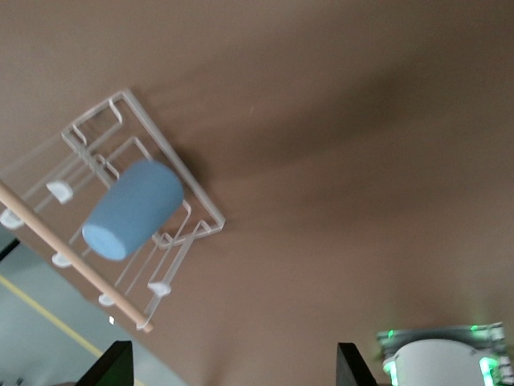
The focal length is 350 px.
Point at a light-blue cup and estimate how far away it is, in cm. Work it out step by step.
Position in the image: (132, 210)
Endpoints: (94, 249), (170, 171)
Size in pixels = √((170 - 94)² + (249 - 171)²) = 109 px
Physical size ≈ 12.4 cm
Depth = focal length × physical size / size in pixels = 350 × 12.4 / 109 = 39.8 cm
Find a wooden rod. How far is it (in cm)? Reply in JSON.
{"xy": [60, 249], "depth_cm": 36.0}
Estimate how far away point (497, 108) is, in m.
0.334
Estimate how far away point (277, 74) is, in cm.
36.2
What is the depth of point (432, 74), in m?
0.328
